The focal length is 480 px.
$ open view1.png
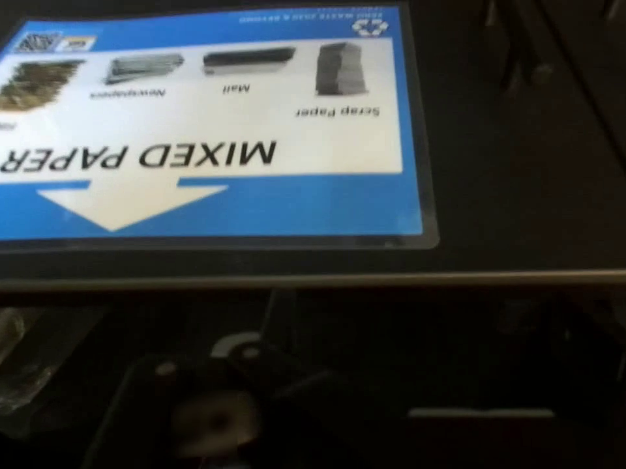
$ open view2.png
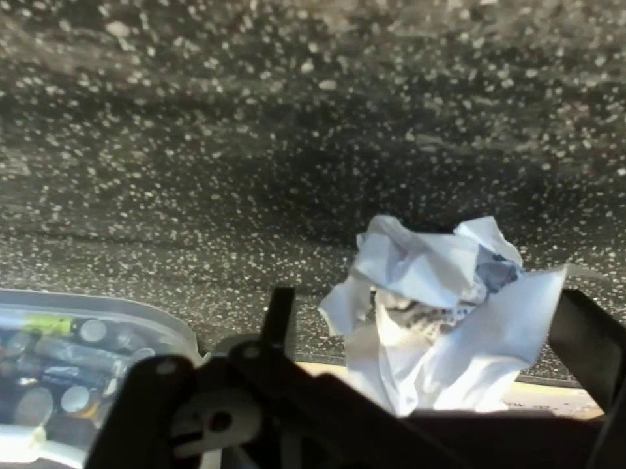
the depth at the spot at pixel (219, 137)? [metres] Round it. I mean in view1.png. 0.27 m.
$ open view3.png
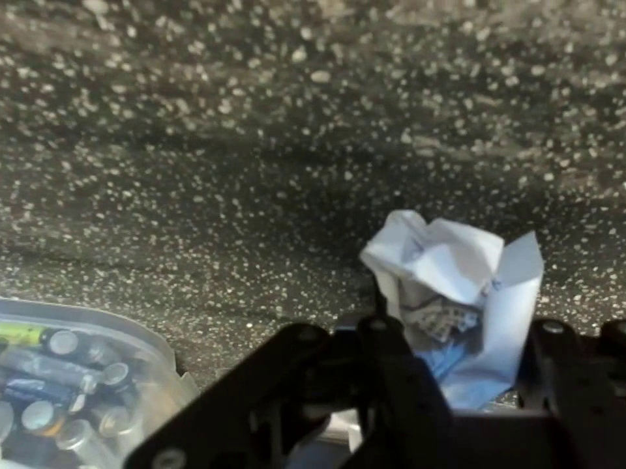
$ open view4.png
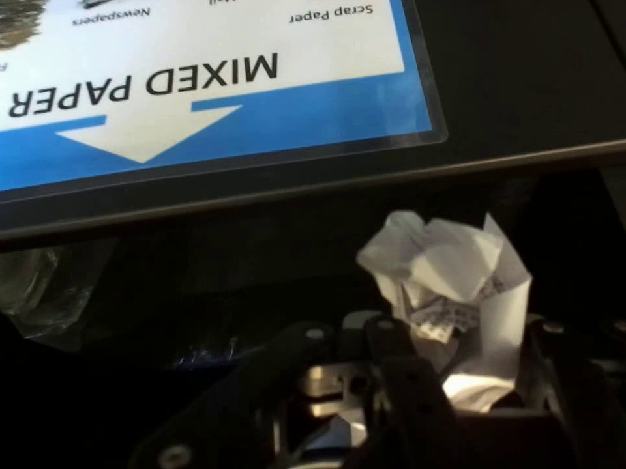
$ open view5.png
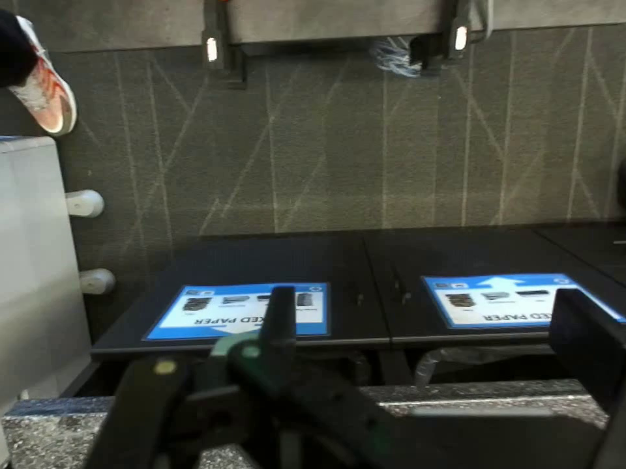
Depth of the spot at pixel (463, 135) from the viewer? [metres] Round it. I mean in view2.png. Depth: 0.12 m.
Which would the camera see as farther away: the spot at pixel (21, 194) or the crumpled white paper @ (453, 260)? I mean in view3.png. Probably the spot at pixel (21, 194).
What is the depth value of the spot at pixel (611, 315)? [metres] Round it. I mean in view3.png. That's 0.18 m.
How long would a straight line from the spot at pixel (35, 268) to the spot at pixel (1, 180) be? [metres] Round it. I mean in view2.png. That's roughly 0.07 m.
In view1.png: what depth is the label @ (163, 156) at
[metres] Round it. Approximately 0.27 m.
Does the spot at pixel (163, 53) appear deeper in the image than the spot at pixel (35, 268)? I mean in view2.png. no
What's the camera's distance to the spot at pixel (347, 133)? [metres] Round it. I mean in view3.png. About 0.12 m.
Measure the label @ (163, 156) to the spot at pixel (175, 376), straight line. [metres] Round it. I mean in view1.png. I get 0.18 m.
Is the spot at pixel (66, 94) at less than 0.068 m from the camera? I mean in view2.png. no
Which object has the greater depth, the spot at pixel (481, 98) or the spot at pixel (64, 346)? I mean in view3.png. The farther one is the spot at pixel (64, 346).
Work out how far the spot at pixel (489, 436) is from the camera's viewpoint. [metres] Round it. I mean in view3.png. 0.08 m, roughly.
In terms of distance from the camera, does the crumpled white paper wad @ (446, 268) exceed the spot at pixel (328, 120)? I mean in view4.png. no
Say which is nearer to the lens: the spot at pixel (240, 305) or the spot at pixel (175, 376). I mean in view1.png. The closer one is the spot at pixel (175, 376).
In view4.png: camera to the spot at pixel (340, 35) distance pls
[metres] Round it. 0.27 m.
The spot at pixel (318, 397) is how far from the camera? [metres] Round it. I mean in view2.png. Depth: 0.09 m.
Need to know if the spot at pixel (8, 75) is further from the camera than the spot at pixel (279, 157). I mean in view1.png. yes
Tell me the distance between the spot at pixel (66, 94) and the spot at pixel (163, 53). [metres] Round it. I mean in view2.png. roughly 0.03 m
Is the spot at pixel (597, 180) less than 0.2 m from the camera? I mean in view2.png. yes
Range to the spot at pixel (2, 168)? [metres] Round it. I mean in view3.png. That's 0.15 m.
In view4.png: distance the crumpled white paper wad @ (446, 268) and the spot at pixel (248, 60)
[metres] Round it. roughly 0.19 m
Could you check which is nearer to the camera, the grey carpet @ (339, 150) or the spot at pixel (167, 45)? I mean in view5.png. The spot at pixel (167, 45) is nearer.
